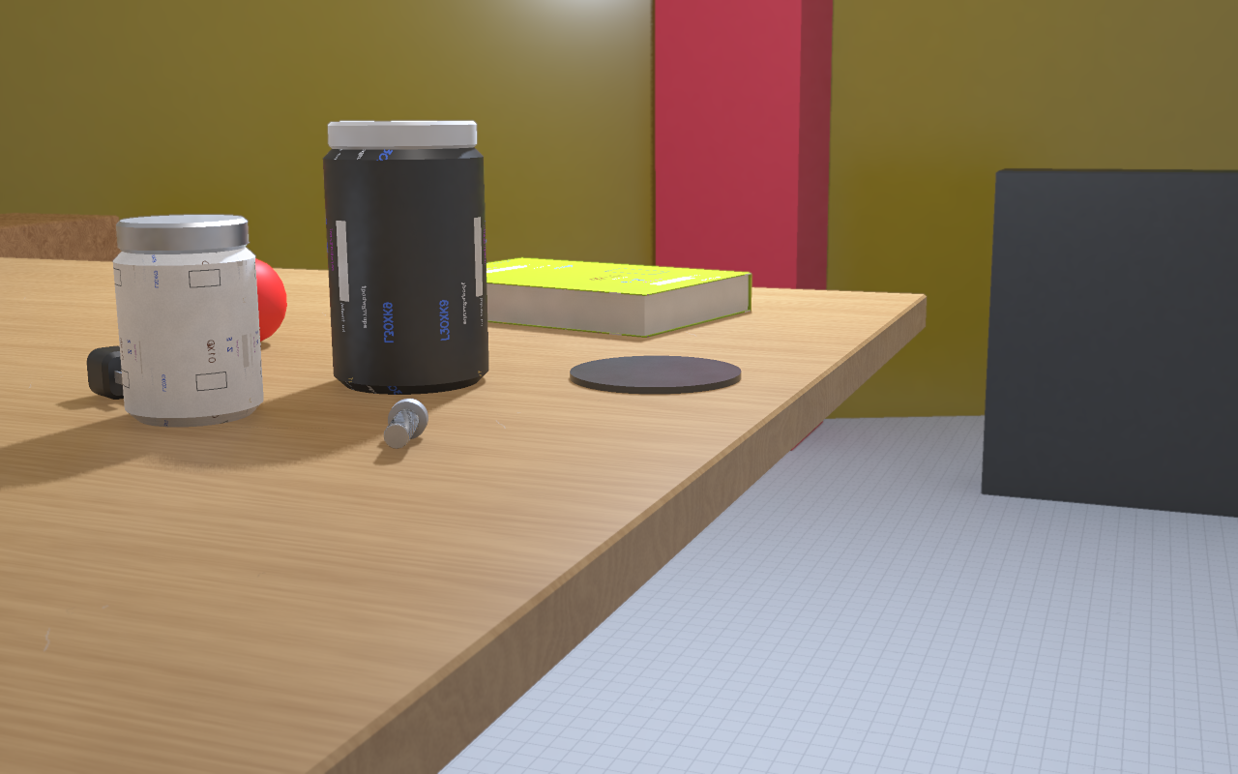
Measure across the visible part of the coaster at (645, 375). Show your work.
Actual size ~ 9.8 cm
Edge pixels: (570, 375), (740, 375)
Size in pixels = 740 - 570 = 170 px
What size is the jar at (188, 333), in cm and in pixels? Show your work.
Actual size ~ 10.4 cm
Edge pixels: (181, 215), (194, 426)
Size in pixels = sqrt((194 - 181)**2 + (426 - 215)**2) = 211 px
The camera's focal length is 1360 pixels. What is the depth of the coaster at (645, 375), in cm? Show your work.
Distance = focal length * actual size / size in pixels = 1360 * 9.8 / 170 = 78.4 cm
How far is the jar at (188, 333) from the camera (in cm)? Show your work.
Distance = focal length * actual size / size in pixels = 1360 * 10.4 / 211 = 67.0 cm
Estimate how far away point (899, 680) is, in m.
2.00
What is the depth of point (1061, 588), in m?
2.38
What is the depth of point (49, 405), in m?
0.73
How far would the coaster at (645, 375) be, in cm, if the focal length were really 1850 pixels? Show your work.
Distance = focal length * actual size / size in pixels = 1850 * 9.8 / 170 = 106.6 cm
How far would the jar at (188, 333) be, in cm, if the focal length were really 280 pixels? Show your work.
Distance = focal length * actual size / size in pixels = 280 * 10.4 / 211 = 13.8 cm
